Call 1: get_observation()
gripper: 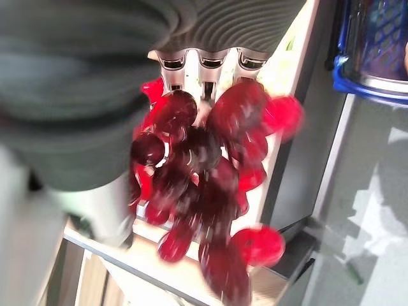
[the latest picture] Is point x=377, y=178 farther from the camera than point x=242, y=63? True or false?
True
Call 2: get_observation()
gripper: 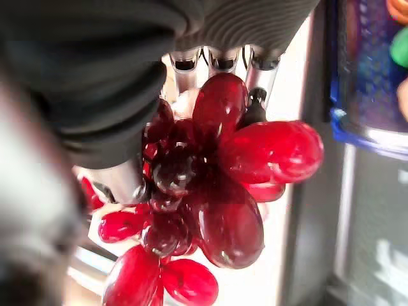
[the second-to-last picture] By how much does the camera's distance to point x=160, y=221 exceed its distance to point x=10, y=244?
0.054 m
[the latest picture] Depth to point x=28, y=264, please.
0.069 m
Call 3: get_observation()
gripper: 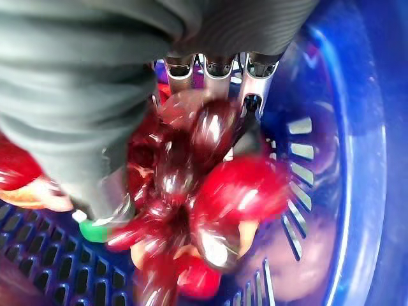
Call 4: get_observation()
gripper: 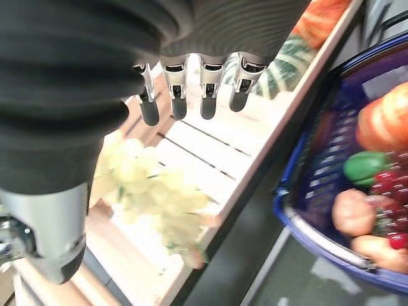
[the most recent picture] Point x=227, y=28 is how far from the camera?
0.075 m
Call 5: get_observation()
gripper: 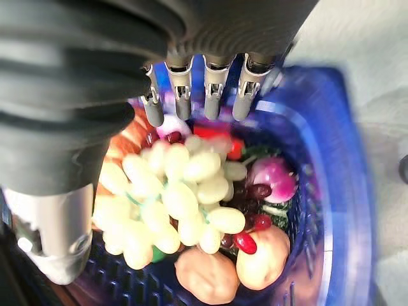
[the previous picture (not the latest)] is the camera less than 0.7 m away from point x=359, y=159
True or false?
True
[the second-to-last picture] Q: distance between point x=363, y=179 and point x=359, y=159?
0.045 m
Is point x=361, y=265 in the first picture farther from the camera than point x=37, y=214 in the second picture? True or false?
True
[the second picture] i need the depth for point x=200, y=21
0.065 m
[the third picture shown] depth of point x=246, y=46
0.079 m
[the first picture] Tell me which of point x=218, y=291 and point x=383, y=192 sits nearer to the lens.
Point x=218, y=291
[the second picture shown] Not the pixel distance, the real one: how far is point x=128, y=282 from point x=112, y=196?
0.048 m
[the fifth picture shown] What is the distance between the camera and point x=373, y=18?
0.454 m
